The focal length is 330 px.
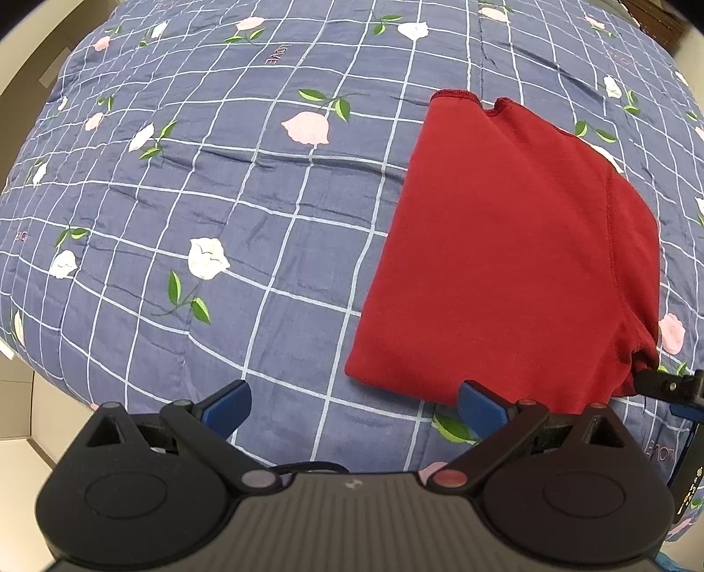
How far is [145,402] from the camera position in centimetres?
26.3

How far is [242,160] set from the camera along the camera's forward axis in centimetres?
29.9

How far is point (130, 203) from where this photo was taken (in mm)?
306

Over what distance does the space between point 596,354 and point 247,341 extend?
28.2 centimetres

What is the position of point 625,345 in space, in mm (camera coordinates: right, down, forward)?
(223, 32, 198)

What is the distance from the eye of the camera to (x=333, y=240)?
0.894 ft

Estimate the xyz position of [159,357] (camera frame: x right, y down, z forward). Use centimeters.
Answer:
(-18.2, 4.8, 26.7)

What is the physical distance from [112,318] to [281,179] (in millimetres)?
231

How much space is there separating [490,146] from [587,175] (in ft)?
0.32

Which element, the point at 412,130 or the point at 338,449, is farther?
the point at 412,130

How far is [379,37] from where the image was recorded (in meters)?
0.32

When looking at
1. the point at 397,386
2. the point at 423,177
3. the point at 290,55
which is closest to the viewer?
the point at 397,386

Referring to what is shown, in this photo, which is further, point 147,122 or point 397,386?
point 147,122

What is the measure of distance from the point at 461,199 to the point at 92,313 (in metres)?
0.40

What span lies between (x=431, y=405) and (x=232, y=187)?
26.9 cm

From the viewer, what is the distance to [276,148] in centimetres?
29.7

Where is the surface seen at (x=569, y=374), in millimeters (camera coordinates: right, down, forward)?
(162, 52, 204)

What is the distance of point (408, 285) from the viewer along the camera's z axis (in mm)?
241

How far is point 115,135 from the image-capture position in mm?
339

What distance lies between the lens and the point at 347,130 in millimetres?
293

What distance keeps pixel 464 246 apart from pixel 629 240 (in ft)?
0.52

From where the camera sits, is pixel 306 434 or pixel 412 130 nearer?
pixel 306 434

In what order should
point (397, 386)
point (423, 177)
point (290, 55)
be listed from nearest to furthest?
point (397, 386), point (423, 177), point (290, 55)
